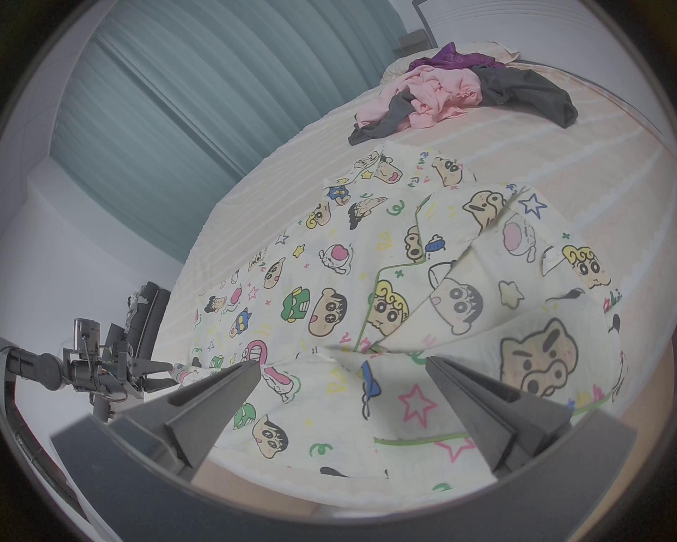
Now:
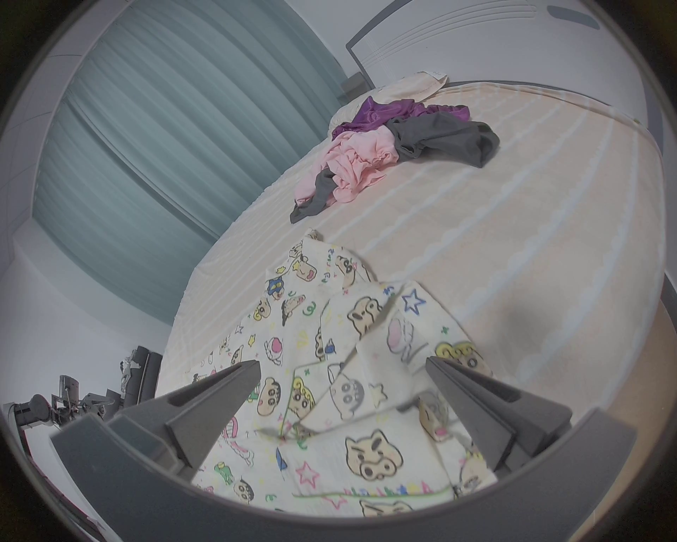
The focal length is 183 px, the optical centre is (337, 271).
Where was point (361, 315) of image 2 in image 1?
[482, 207]
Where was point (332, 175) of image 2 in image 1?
[412, 98]
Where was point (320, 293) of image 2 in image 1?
[409, 194]
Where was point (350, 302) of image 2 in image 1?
[464, 195]
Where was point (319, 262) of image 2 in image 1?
[407, 165]
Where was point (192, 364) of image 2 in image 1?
[208, 287]
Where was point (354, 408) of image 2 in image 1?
[471, 318]
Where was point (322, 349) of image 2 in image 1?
[417, 250]
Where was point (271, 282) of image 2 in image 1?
[332, 188]
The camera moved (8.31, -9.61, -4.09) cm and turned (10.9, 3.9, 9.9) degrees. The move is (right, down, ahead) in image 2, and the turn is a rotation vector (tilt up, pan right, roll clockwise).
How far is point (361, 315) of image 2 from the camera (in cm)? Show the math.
Same point in image 1: (482, 207)
Lens distortion: too large to triangulate
Estimated depth ≈ 19.1 cm
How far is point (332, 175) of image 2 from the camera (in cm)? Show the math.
Same point in image 1: (412, 98)
Lens distortion: too large to triangulate
Estimated depth ≈ 38.6 cm
